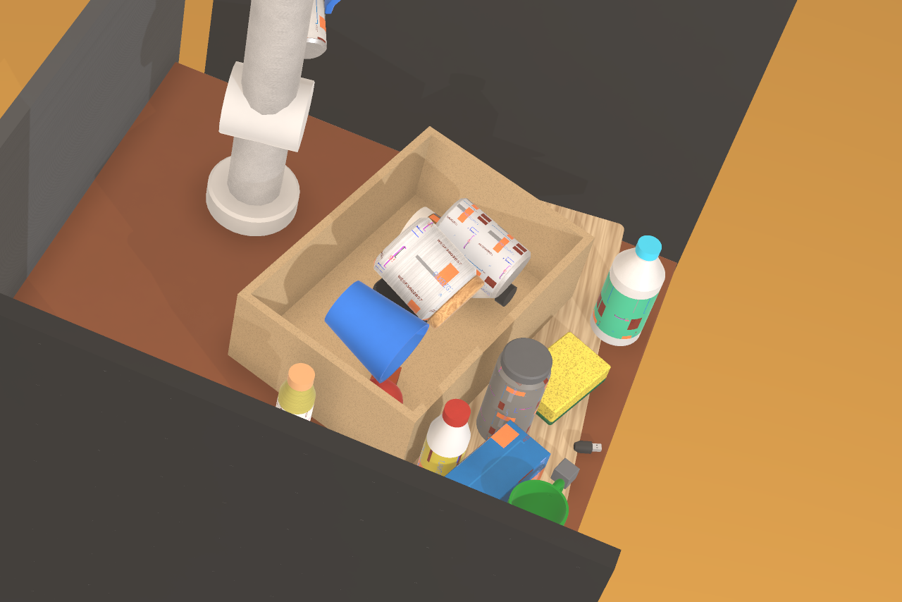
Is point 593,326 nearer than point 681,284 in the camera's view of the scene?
Yes

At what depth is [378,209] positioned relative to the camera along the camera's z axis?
2363mm

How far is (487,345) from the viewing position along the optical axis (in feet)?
7.138

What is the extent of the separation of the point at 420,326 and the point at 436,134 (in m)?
0.327

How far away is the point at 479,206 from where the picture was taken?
2.393 m

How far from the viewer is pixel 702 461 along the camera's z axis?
3.404 m

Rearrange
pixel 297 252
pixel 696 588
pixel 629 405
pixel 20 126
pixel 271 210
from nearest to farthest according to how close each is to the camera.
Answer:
pixel 20 126 → pixel 297 252 → pixel 271 210 → pixel 696 588 → pixel 629 405

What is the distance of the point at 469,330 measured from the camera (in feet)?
7.659

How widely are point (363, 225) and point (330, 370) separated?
0.929 ft

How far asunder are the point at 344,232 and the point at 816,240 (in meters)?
1.733

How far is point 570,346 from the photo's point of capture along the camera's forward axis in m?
2.314

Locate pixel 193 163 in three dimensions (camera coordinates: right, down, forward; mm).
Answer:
(-335, -178, 2421)

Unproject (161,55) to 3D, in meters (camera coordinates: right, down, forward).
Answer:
(-0.381, -0.323, 2.448)

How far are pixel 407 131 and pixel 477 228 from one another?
0.523 m

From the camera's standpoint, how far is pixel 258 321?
216.1 cm

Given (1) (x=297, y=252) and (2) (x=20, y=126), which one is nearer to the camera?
(2) (x=20, y=126)

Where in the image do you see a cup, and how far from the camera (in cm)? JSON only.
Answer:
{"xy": [375, 329], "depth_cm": 213.8}

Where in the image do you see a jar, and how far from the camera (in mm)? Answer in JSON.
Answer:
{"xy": [428, 272], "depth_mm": 2163}

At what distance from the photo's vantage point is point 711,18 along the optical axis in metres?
2.392
